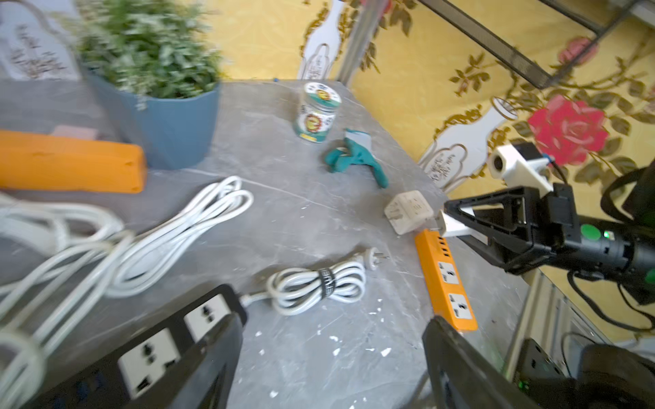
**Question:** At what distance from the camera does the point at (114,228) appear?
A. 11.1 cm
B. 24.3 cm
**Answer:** B. 24.3 cm

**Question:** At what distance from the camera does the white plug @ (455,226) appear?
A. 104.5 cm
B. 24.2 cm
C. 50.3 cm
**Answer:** B. 24.2 cm

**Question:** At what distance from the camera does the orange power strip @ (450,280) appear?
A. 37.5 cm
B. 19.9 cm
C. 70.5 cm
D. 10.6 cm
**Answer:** A. 37.5 cm

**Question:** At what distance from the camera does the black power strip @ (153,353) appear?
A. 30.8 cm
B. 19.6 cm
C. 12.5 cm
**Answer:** B. 19.6 cm

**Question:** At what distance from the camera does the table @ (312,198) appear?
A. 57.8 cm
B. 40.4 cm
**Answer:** B. 40.4 cm

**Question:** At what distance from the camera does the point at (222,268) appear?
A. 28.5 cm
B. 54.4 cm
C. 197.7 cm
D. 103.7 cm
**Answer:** A. 28.5 cm

